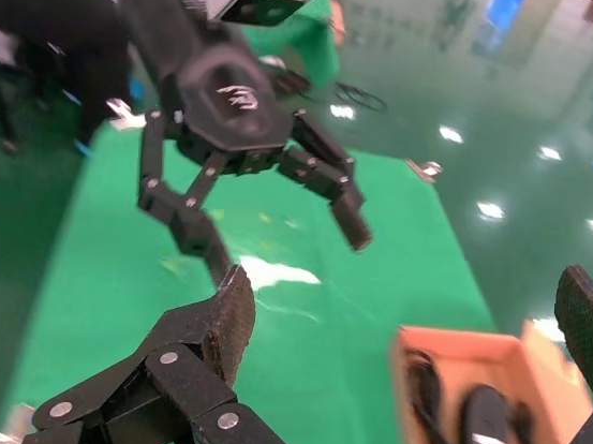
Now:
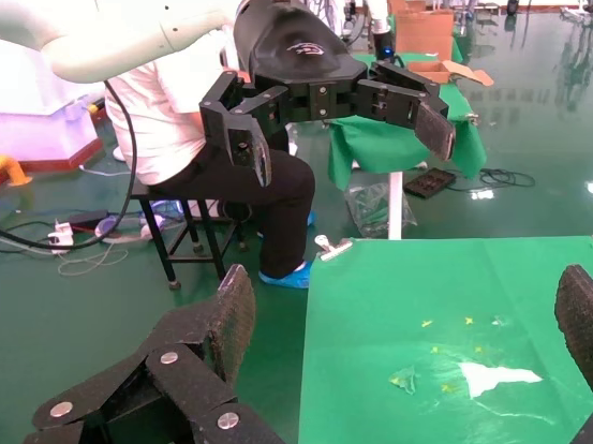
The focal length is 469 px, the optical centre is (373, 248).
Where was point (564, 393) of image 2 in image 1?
[335, 294]
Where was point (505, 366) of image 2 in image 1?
[286, 264]
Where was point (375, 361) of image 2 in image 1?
[148, 242]
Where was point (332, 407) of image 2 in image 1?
[83, 282]
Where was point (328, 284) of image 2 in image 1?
[115, 158]
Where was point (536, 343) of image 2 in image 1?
[322, 247]
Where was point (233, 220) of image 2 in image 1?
[30, 71]
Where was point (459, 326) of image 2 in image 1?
[250, 220]
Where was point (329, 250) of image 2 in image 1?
[124, 117]
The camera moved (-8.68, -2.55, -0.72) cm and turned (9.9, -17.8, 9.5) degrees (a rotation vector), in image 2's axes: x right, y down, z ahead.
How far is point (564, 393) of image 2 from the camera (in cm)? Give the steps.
Match in image 1: (335, 294)
Lens distortion: small
Corrected for the turn = (335, 294) rotated by (-9.9, 17.8, -9.5) degrees = (500, 374)
Parallax in x = 500 − 564 = -64 px
Pixels from centre = 500 − 373 = 127 px
Depth = (focal length × move right − pixels from centre × move ahead) / parallax = (469 × (-8.68) − 127 × (-0.72)) / (-64) = (-4070.92 − (-91.44)) / (-64) = -3979.48 / (-64) = 62.2 cm
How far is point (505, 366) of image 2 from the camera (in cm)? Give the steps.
Match in image 1: (286, 264)
Lens distortion: small
Corrected for the turn = (286, 264) rotated by (-9.9, 17.8, -9.5) degrees = (443, 349)
Parallax in x = 443 − 505 = -62 px
Pixels from centre = 443 − 373 = 70 px
Depth = (focal length × move right − pixels from centre × move ahead) / parallax = (469 × (-8.68) − 70 × (-0.72)) / (-62) = (-4070.92 − (-50.4)) / (-62) = -4020.52 / (-62) = 64.8 cm
